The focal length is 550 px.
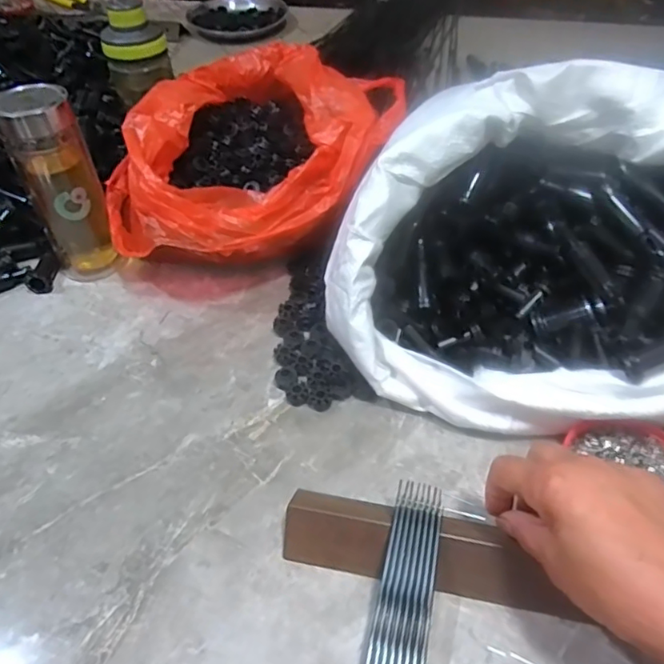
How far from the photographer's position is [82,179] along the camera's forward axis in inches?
20.12

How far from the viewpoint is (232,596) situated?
0.355 m

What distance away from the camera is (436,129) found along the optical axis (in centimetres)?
42.7

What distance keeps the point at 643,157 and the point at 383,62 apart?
0.544 m

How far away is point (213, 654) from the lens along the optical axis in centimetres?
33.4

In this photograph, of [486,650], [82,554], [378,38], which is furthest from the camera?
[378,38]

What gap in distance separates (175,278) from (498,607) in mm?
417

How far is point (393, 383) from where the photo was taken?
0.433 metres

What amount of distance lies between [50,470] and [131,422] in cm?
6.7

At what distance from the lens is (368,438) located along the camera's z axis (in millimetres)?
433

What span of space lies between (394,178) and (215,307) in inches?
8.63

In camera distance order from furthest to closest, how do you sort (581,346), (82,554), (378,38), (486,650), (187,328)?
(378,38), (187,328), (581,346), (82,554), (486,650)

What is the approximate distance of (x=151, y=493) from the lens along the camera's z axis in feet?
1.334

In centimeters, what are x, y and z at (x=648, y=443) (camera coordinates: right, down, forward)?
(23.1, 8.1, 40.4)

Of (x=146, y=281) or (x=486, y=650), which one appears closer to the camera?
(x=486, y=650)

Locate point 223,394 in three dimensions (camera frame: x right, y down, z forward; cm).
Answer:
(-9.1, 5.3, 46.7)

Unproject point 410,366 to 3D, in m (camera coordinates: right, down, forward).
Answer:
(0.061, 0.027, 0.434)

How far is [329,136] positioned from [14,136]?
0.883 ft

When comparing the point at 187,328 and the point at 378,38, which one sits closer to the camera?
the point at 187,328

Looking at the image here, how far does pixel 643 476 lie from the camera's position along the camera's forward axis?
30.4cm

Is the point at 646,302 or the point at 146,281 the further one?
the point at 146,281

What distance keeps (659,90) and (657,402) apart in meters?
0.227

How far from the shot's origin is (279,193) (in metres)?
0.515
